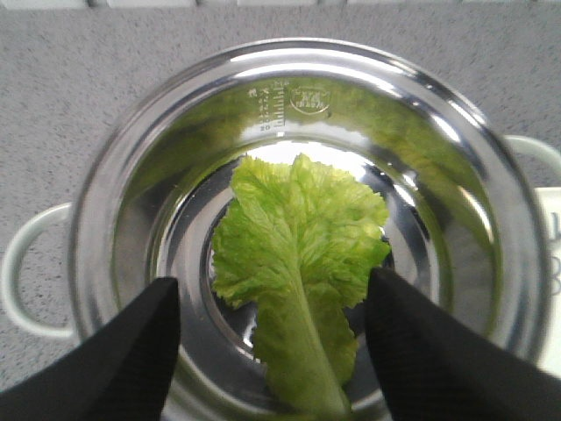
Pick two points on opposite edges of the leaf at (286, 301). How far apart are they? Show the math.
Physical size: about 14.9 cm
Edge pixels: (267, 383), (320, 163)
Size in pixels = sqrt((320 - 267)^2 + (383 - 163)^2) = 226 px
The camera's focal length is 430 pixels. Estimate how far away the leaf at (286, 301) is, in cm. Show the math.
Depth = focal length * physical size / size in pixels = 430 * 14.9 / 226 = 28.3 cm
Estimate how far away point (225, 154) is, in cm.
30.1
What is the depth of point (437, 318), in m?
0.09
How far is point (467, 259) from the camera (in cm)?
25.0
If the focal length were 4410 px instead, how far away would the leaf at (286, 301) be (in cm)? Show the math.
Depth = focal length * physical size / size in pixels = 4410 * 14.9 / 226 = 290.7 cm
